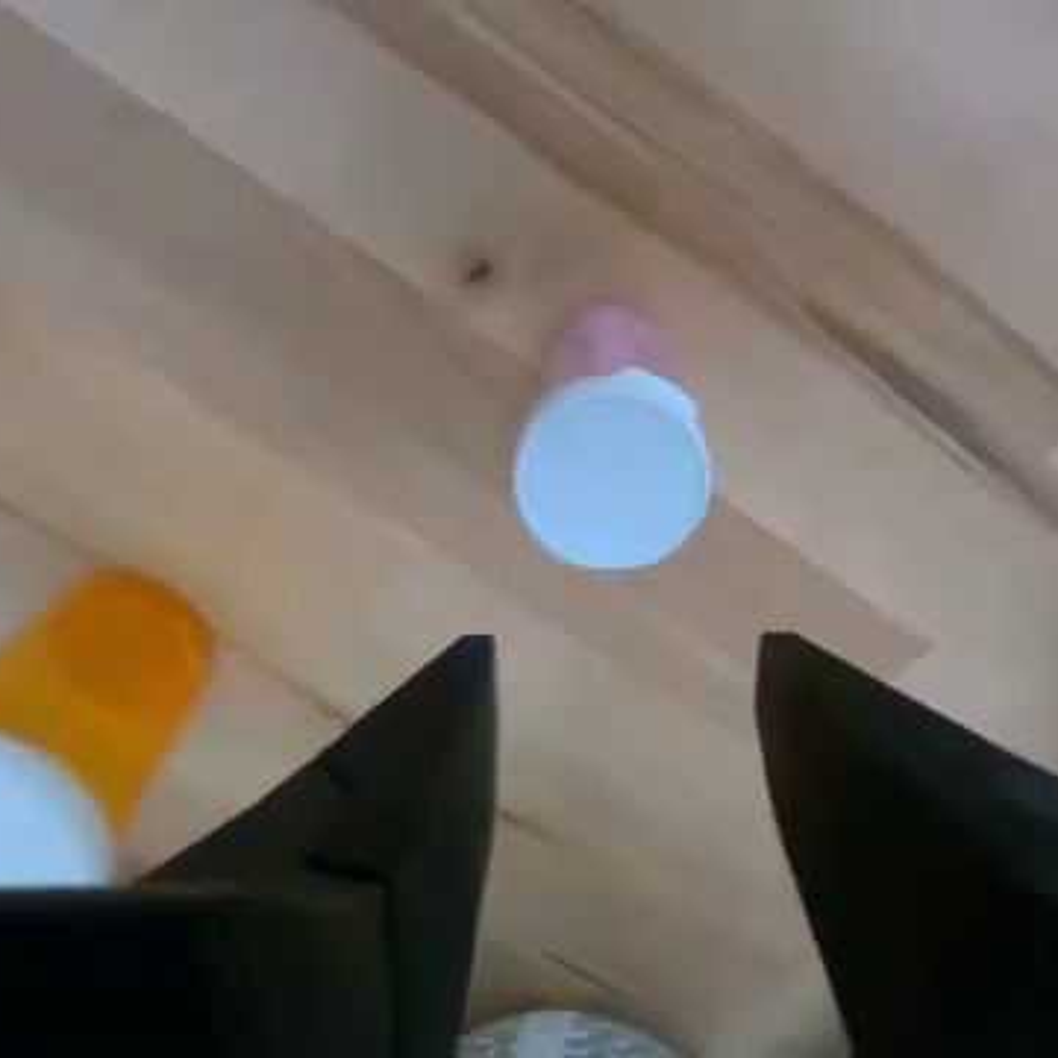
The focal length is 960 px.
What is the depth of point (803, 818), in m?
0.097
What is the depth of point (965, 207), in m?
0.171
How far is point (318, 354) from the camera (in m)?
0.191
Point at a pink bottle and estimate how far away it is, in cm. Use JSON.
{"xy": [612, 448], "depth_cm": 12.4}
